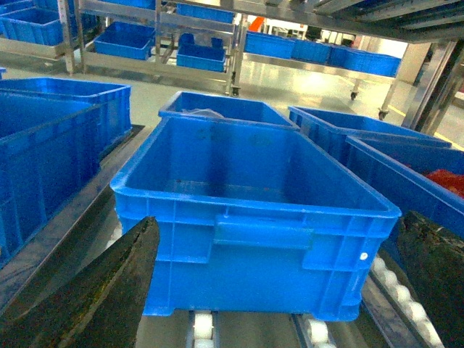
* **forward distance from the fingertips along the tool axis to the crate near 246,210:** 16 centimeters
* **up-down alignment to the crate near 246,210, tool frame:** 10 centimeters down
